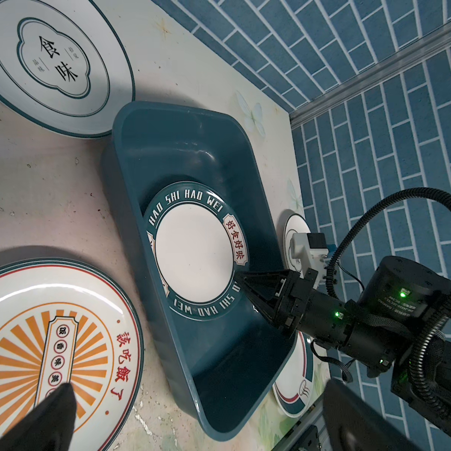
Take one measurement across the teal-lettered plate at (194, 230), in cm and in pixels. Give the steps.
Physical size ≈ 18.3 cm
Edge pixels: (180, 182), (219, 316)
Size in pixels = sqrt((219 - 180)^2 + (316 - 182)^2) = 140 px
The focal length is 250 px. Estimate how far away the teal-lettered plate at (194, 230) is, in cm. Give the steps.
Depth = focal length * physical size / size in pixels = 250 * 18.3 / 140 = 32.7 cm
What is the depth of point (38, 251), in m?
0.24
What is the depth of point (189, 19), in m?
0.46
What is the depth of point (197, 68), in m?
0.46
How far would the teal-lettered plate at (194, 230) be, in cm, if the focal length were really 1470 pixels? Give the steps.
Depth = focal length * physical size / size in pixels = 1470 * 18.3 / 140 = 192.2 cm
